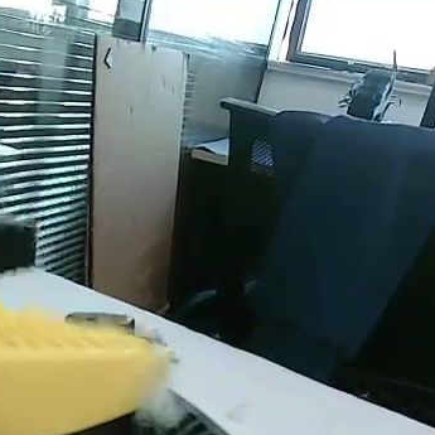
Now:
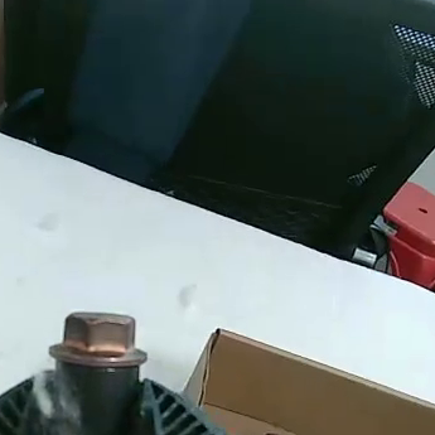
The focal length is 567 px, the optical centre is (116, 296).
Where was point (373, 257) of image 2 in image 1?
out of view
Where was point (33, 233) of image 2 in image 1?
[219, 419]
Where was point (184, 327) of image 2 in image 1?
out of view
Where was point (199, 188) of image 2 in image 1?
[384, 389]
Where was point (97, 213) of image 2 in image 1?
[285, 405]
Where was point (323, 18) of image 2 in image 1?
out of view
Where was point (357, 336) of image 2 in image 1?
out of view
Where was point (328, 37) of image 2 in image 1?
out of view
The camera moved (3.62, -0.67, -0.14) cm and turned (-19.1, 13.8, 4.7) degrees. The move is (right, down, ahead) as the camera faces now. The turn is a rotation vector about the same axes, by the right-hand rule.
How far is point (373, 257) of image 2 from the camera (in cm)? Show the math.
Same point in image 1: out of view, so can't triangulate
Estimated depth ≈ 77.1 cm
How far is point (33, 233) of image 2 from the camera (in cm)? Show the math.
Same point in image 1: (219, 419)
Lens distortion: small
With the camera's turn undone = (219, 419) rotated by (19.1, -13.8, -4.7) degrees = (81, 224)
Shift in x = 81 − 33 = 48 px
Pixels from centre = 81 − 116 = -35 px
Depth = (focal length × move right − pixels from centre × move ahead) ÷ shift = (567 × 3.62 − (-35) × (-0.14)) ÷ 48 = (2052.54 − 4.9) ÷ 48 = 2047.64 ÷ 48 = 42.7 cm
